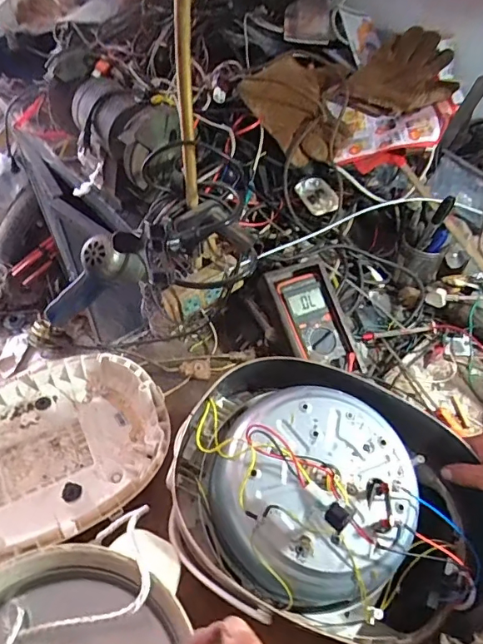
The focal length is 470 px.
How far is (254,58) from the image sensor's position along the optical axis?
3.309 ft

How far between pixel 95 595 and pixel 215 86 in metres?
0.841

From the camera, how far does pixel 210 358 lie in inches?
30.75

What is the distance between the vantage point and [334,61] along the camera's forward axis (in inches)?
39.22

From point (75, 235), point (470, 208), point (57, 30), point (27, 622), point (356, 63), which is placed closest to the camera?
point (27, 622)

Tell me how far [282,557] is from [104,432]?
340 mm

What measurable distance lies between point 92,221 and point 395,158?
27.47 inches

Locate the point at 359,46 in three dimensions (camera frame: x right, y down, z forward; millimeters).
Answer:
(270, -634, 1089)

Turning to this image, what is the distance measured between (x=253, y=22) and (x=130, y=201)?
0.461 m

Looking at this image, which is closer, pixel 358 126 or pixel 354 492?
pixel 354 492

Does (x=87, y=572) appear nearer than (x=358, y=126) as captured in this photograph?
Yes

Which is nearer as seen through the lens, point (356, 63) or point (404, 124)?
point (404, 124)

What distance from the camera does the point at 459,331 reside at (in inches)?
31.48

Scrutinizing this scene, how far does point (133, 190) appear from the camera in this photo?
0.929 meters

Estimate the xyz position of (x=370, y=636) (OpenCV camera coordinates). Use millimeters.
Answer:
(142, 347, 521)

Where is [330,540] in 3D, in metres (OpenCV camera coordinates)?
(0.085, 0.211, 0.457)

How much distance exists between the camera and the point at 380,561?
45.5 centimetres

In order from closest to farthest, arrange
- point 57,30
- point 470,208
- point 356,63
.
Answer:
point 470,208, point 356,63, point 57,30

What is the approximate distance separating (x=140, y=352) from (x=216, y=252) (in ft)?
0.682

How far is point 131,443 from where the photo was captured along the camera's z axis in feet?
2.226

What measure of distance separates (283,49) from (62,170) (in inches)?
23.43

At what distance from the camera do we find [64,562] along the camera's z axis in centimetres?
43.5

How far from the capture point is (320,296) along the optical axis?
77.6 cm
